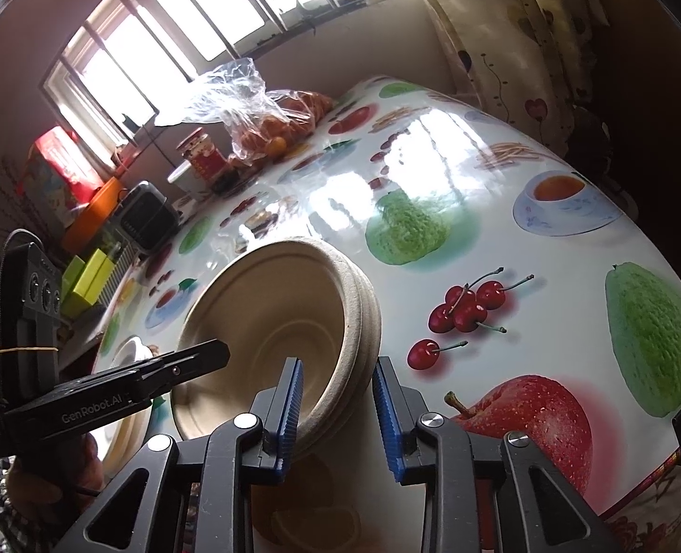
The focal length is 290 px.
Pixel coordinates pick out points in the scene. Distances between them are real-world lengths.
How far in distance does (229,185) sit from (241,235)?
22.9cm

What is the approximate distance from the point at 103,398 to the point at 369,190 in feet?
0.891

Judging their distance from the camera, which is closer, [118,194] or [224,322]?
[224,322]

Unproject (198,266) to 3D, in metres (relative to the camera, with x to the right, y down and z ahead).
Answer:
(-0.195, -0.015, 0.365)

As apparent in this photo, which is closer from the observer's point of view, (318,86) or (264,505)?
(264,505)

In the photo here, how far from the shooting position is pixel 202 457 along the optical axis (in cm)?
6.3

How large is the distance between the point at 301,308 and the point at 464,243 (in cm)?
11.7

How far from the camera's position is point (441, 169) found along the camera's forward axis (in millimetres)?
242

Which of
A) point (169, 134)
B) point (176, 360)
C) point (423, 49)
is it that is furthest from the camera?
point (169, 134)

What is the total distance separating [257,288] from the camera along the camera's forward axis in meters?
0.190

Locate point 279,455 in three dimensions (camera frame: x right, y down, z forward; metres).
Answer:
(-0.017, 0.049, 0.068)

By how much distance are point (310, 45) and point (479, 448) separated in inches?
30.92

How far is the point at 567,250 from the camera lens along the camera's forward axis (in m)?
0.137

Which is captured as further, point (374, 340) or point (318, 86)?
point (318, 86)

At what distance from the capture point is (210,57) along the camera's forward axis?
0.589 metres

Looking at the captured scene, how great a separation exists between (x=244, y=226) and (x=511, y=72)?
0.503 meters

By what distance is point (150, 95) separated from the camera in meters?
0.578

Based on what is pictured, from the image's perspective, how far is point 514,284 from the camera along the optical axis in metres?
0.146

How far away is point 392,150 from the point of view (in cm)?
30.6

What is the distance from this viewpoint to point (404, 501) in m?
0.106

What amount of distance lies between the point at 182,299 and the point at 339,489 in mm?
307

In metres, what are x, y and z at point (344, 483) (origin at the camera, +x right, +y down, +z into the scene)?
(0.003, 0.109, 0.124)

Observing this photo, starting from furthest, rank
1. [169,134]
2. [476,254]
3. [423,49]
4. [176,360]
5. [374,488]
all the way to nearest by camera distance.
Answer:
1. [169,134]
2. [423,49]
3. [476,254]
4. [176,360]
5. [374,488]
